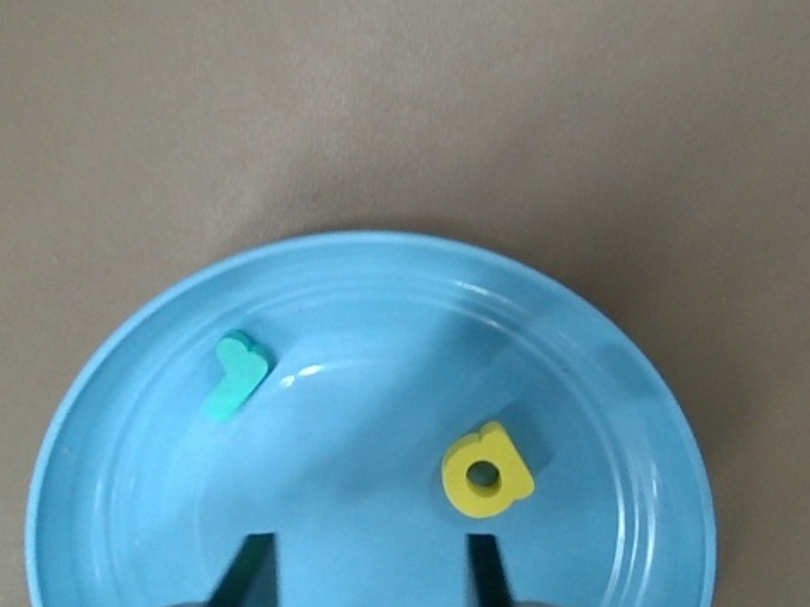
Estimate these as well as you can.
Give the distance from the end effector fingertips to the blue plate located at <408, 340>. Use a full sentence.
The distance from the fingertips to the blue plate located at <408, 340> is 7 cm.
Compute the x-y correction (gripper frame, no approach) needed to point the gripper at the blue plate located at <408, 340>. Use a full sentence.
The in-plane displacement from the gripper axis to the blue plate located at <408, 340> amounts to 1 cm to the right and 5 cm up.
